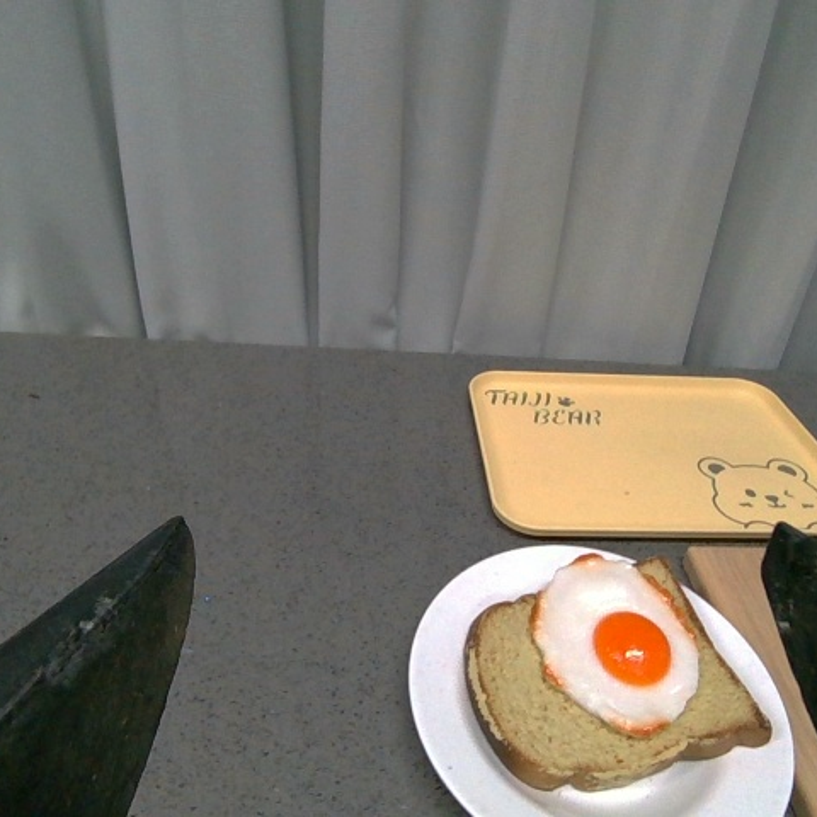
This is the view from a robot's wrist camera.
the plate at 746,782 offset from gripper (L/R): Right 15 centimeters.
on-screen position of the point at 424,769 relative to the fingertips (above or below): Below.
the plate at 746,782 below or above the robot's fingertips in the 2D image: Below.
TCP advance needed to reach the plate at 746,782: 12 centimeters.
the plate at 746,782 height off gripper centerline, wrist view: Down 25 centimeters.
